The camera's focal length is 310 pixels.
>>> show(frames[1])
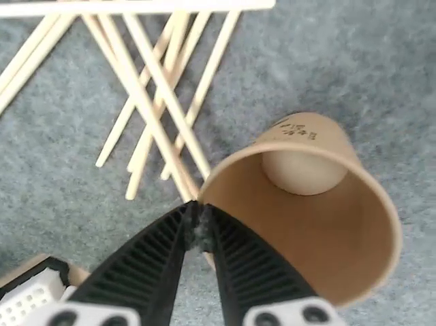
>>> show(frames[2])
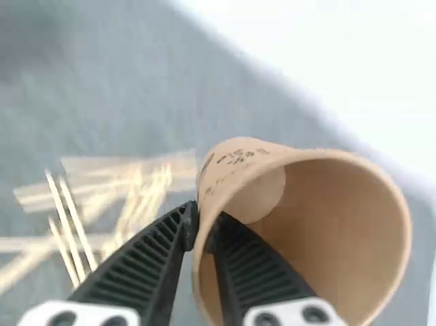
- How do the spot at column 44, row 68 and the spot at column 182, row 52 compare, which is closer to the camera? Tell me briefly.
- the spot at column 44, row 68
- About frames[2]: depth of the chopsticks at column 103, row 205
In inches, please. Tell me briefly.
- About 13.3 inches from the camera.
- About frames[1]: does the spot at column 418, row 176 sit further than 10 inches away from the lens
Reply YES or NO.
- NO
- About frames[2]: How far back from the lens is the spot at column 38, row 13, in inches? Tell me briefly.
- Approximately 14.2 inches.
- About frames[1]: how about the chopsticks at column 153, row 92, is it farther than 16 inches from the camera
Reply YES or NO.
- NO
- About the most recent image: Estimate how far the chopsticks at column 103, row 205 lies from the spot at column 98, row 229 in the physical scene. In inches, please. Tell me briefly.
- roughly 1.0 inches
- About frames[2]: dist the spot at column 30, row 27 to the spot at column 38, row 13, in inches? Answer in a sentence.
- The distance is about 0.9 inches.
